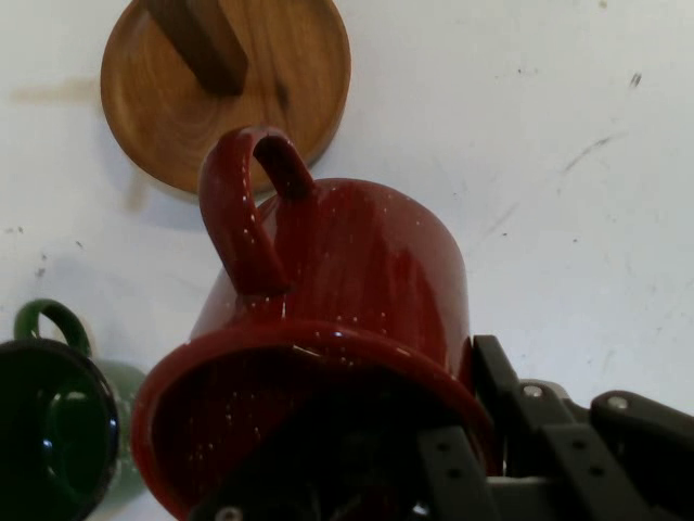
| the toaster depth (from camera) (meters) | no toaster visible |
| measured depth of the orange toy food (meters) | not in this picture |
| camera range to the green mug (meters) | 0.36 |
